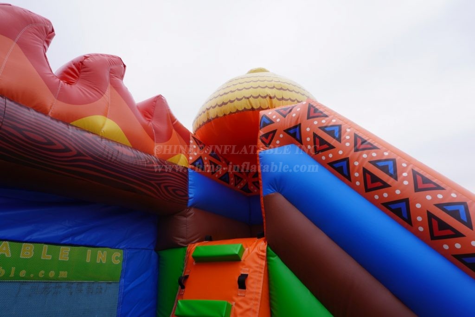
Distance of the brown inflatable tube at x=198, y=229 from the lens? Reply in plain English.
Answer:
The camera's distance to the brown inflatable tube at x=198, y=229 comes out to 3.40 m.
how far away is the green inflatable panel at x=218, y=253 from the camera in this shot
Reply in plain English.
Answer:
The green inflatable panel at x=218, y=253 sits 2.89 m from the camera.
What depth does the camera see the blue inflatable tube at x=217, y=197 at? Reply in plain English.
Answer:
By my estimate, the blue inflatable tube at x=217, y=197 is 3.74 m from the camera.
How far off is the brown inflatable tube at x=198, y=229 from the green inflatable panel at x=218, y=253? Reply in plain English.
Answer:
The distance from the green inflatable panel at x=218, y=253 to the brown inflatable tube at x=198, y=229 is 0.57 m.
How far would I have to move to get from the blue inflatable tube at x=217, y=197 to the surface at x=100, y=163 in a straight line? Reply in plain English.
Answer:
In the real scene, the blue inflatable tube at x=217, y=197 and the surface at x=100, y=163 are separated by 1.38 m, point to point.
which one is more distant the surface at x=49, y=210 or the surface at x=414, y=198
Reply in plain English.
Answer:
In terms of distance to the camera, between the surface at x=49, y=210 and the surface at x=414, y=198 the larger belongs to the surface at x=49, y=210.
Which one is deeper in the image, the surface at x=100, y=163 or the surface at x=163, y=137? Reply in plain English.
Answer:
Of the surface at x=163, y=137 and the surface at x=100, y=163, the one sitting further away is the surface at x=163, y=137.
